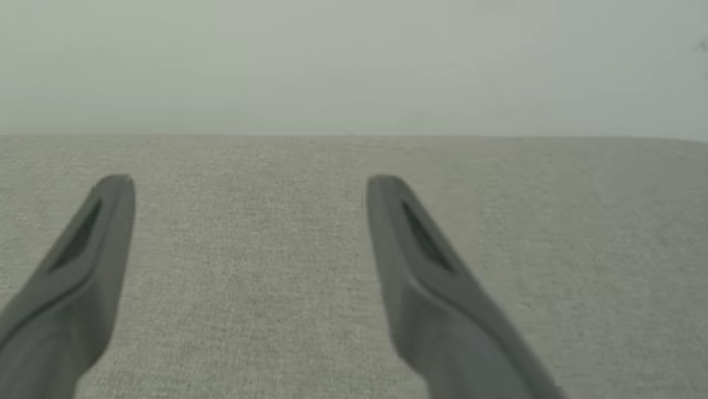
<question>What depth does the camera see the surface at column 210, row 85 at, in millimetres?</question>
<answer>Approximately 613 mm.</answer>
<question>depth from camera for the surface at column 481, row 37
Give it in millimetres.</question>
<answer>Estimated at 597 mm.</answer>
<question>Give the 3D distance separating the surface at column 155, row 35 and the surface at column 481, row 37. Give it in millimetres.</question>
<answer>Estimated: 329 mm.</answer>
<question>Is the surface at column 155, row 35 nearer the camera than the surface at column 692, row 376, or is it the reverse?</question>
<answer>The surface at column 692, row 376, by the look of it.</answer>
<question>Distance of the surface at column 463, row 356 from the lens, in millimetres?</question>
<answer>Approximately 76 mm.</answer>
